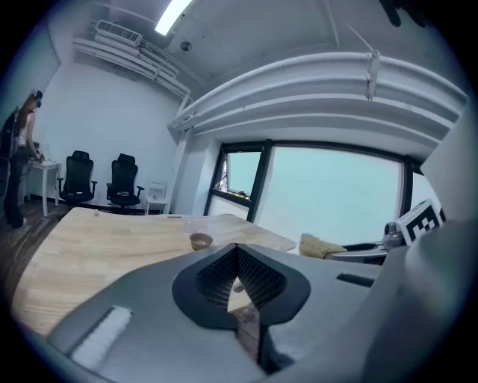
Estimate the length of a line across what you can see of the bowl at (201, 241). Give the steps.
Real size ≈ 11.3 cm
Opposite edges: (190, 241), (213, 241)
Size in pixels = 213 − 190 = 23 px
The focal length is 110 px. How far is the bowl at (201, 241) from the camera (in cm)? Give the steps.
Distance = focal length × real size / size in pixels = 110 × 11.3 / 23 = 54.0 cm
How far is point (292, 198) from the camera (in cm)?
124.6
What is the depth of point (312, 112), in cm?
88.3
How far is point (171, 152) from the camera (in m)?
2.298
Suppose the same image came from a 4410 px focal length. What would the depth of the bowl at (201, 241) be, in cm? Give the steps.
Distance = focal length × real size / size in pixels = 4410 × 11.3 / 23 = 2166.7 cm
